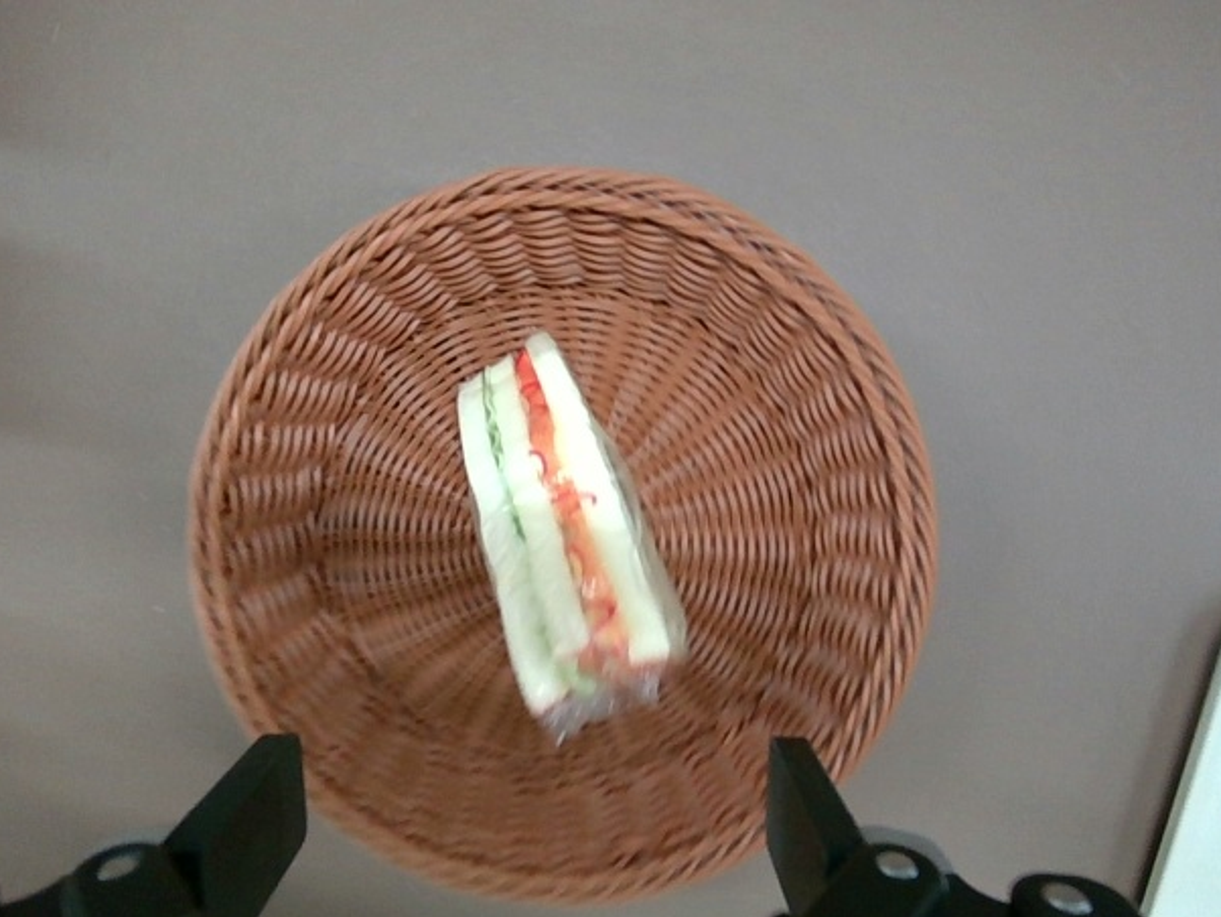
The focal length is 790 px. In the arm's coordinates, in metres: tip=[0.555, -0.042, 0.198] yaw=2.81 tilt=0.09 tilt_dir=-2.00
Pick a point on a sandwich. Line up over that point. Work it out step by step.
Sandwich: pixel (564, 538)
Spot straight below the gripper: (556, 653)
Offset right in the image ≈ 0.002 m
Offset up in the image ≈ 0.031 m
Image right, in the arm's axes = (cos(yaw), sin(yaw)) = (cos(2.81), sin(2.81)) = (-0.946, 0.326)
Image up, in the arm's axes = (-sin(yaw), cos(yaw)) = (-0.326, -0.946)
Move = offset right × image right + offset up × image up = 0.002 × (-0.946, 0.326) + 0.031 × (-0.326, -0.946) = (-0.012, -0.029) m
Goal = tip + move = (0.555, -0.042) + (-0.012, -0.029) = (0.543, -0.071) m
Length of the move = √((-0.012)² + (-0.029)²) = 0.031 m
Already lined up (within 0.02 m)? 0.031 ≥ 0.02, so no
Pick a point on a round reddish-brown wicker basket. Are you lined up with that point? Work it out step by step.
Round reddish-brown wicker basket: pixel (798, 406)
Spot straight below the gripper: (556, 653)
Offset right in the image ≈ 0.101 m
Offset up in the image ≈ 0.076 m
Image right, in the arm's axes = (cos(yaw), sin(yaw)) = (cos(2.81), sin(2.81)) = (-0.946, 0.326)
Image up, in the arm's axes = (-sin(yaw), cos(yaw)) = (-0.326, -0.946)
Move = offset right × image right + offset up × image up = 0.101 × (-0.946, 0.326) + 0.076 × (-0.326, -0.946) = (-0.120, -0.039) m
Goal = tip + move = (0.555, -0.042) + (-0.120, -0.039) = (0.435, -0.081) m
Length of the move = √((-0.120)² + (-0.039)²) = 0.126 m
Lined up (within 0.02 m)? 0.126 ≥ 0.02, so no
